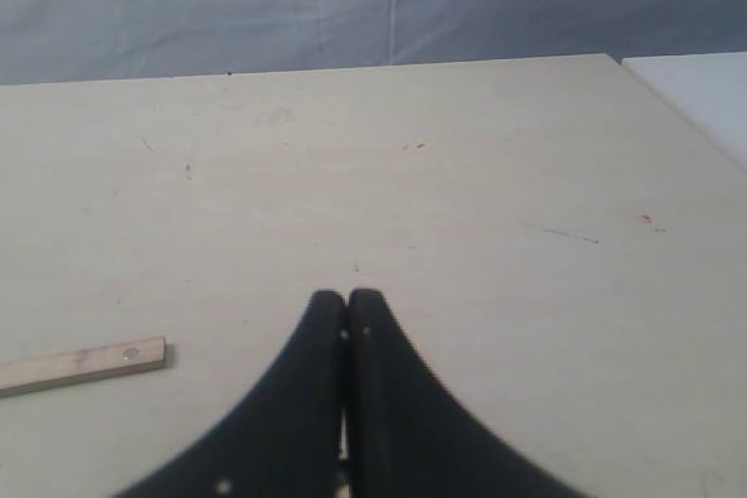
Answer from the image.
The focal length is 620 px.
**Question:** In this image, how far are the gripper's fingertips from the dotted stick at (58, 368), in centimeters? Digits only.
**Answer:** 27.8

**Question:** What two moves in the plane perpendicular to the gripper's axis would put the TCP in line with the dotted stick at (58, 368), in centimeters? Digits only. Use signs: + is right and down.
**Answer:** -15.5, 14.5

